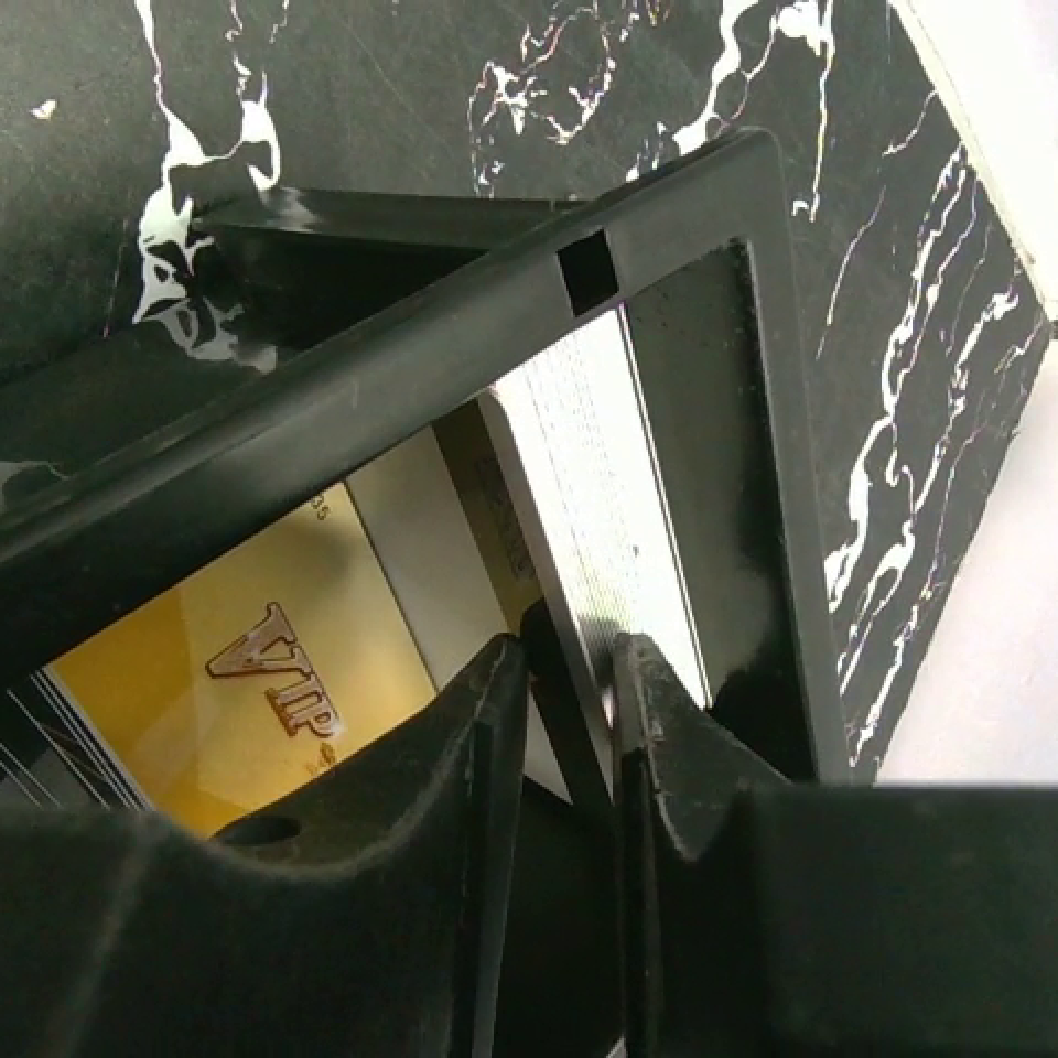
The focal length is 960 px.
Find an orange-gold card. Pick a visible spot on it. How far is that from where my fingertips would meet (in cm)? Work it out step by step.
Where the fingertips would meet: pixel (563, 652), depth ~ 14.9 cm
Orange-gold card: pixel (252, 677), depth ~ 15.0 cm
Forward = object depth - fingertip depth = 15.0 - 14.9 = 0.1 cm
Right of the fingertips ~ -4.9 cm
Down from the fingertips ~ 0.4 cm
Distance = sqrt(forward**2 + right**2 + down**2) = sqrt(0.1**2 + (-4.9)**2 + 0.4**2) = 4.9 cm
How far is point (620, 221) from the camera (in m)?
0.10
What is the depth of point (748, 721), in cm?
16.8
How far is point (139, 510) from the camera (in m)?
0.07
